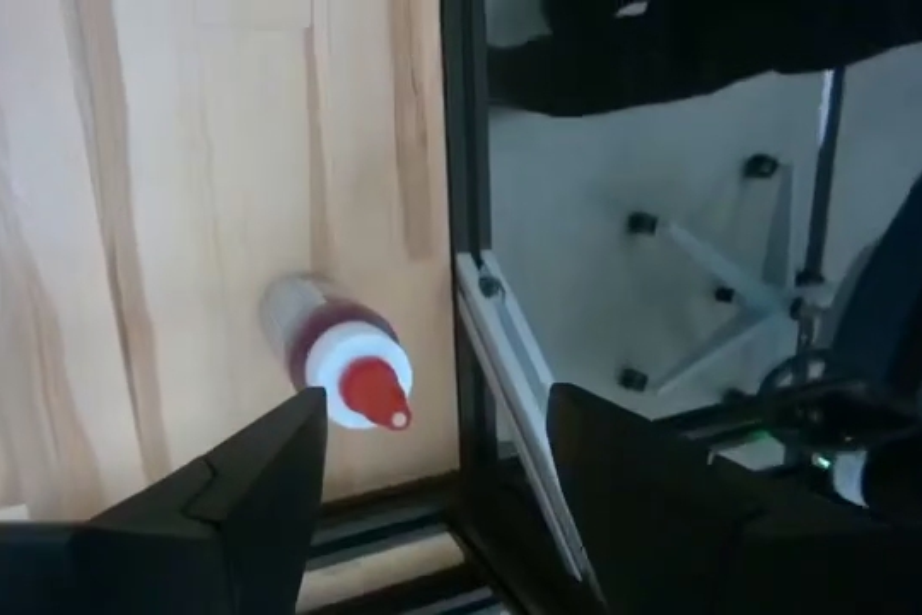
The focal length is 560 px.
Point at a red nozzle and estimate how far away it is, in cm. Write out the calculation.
Location: (374, 395)
Edges: (345, 372), (408, 409)
Span in the image = √((408 − 345)² + (409 − 372)²) = 73 px
Physical span ≈ 2.0 cm
Depth = focal length × physical span ÷ span in the image = 560 × 2.0 ÷ 73 = 15.3 cm
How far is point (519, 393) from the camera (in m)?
0.235
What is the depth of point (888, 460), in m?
0.307
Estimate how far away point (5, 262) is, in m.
0.200
